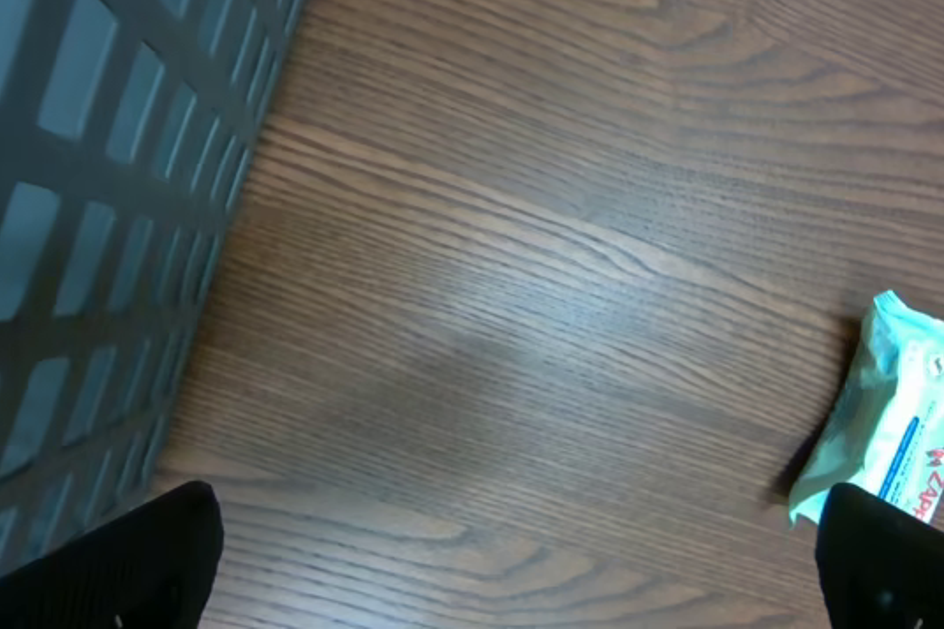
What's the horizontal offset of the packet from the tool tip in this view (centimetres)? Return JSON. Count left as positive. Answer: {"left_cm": -20.0}
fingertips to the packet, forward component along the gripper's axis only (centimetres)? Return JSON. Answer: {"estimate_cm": 16.3}
